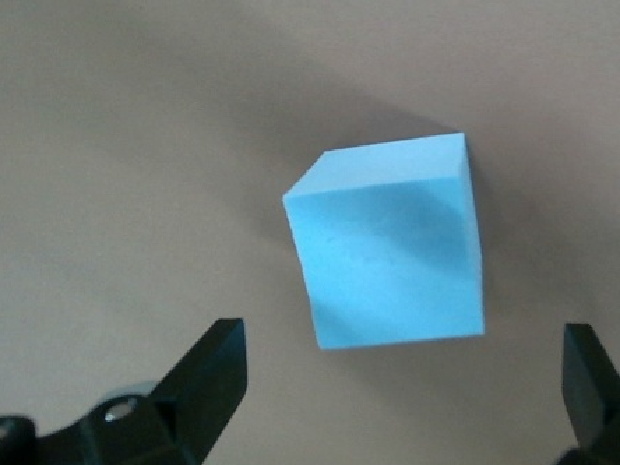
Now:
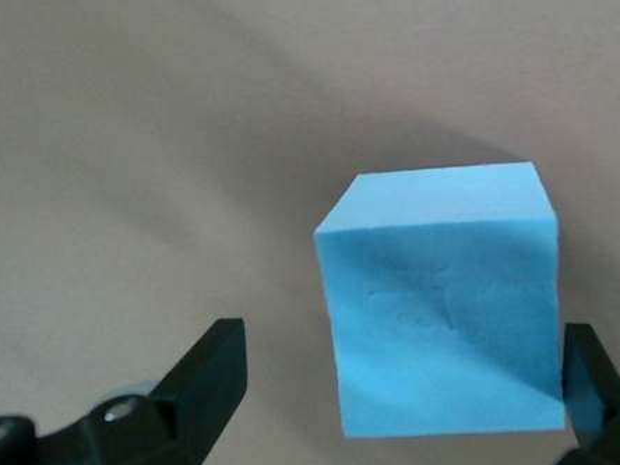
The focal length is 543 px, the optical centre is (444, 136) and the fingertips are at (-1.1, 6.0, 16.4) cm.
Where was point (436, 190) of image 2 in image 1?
[381, 160]
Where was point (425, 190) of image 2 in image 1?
[372, 160]
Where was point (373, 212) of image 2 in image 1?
[331, 179]
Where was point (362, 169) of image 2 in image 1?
[330, 142]
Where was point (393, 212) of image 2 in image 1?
[344, 179]
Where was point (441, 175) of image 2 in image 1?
[389, 147]
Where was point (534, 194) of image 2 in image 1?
[452, 159]
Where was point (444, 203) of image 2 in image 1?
[385, 169]
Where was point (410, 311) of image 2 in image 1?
[359, 252]
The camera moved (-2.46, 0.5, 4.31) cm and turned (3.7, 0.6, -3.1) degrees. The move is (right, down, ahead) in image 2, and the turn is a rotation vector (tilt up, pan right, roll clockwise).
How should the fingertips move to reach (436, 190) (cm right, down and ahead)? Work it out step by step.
Same point in image 1: (381, 160)
Lens distortion: small
With the camera's turn undone = (381, 160) rotated by (-3.7, -0.6, 3.1) degrees = (373, 192)
Parallax in x = 373 - 436 = -63 px
Pixels from centre = 373 - 444 = -71 px
Depth = (focal length * move right - pixels from centre * move ahead) / parallax = (543 * (-2.46) - (-71) * 4.31) / (-63) = (-1335.78 - (-306.01)) / (-63) = -1029.77 / (-63) = 16.3 cm
Right of the camera = (x - centre x) * depth / focal length = (436 - 444) * 16.3 / 543 = -0.2 cm
Down from the camera = (y - centre y) * depth / focal length = (190 - 136) * 16.3 / 543 = 1.6 cm
Offset = (right, down, depth) - fingertips = (-0.2, 1.6, 16.3) - (-1.1, 6.0, 16.4) = (0.9, -4.4, -0.1) cm
If I closed now, would that point be between the fingertips? no
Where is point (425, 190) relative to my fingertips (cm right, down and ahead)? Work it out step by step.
Same point in image 1: (372, 160)
Lens distortion: small
With the camera's turn undone = (372, 160) rotated by (-3.7, -0.6, 3.1) degrees = (364, 191)
Parallax in x = 364 - 425 = -61 px
Pixels from centre = 364 - 444 = -80 px
Depth = (focal length * move right - pixels from centre * move ahead) / parallax = (543 * (-2.46) - (-80) * 4.31) / (-61) = (-1335.78 - (-344.8)) / (-61) = -990.98 / (-61) = 16.2 cm
Right of the camera = (x - centre x) * depth / focal length = (425 - 444) * 16.2 / 543 = -0.6 cm
Down from the camera = (y - centre y) * depth / focal length = (190 - 136) * 16.2 / 543 = 1.6 cm
Offset = (right, down, depth) - fingertips = (-0.6, 1.6, 16.2) - (-1.1, 6.0, 16.4) = (0.5, -4.4, -0.2) cm
If I closed now, would that point be between the fingertips? no
